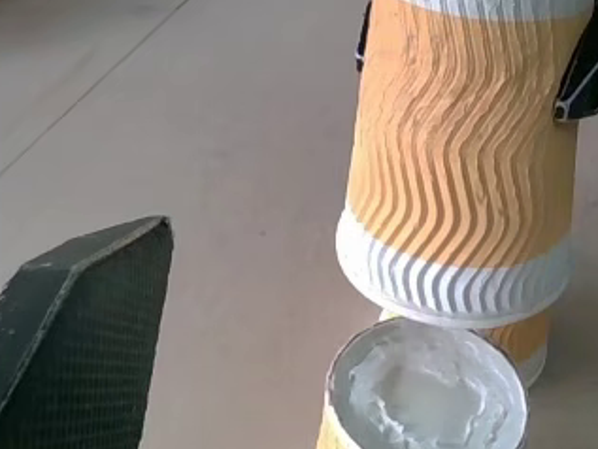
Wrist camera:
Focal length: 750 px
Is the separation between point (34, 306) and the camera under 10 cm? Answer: yes
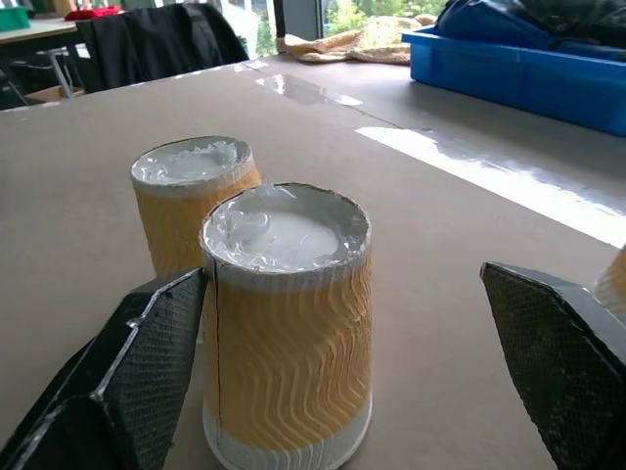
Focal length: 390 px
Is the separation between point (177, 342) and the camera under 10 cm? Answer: yes
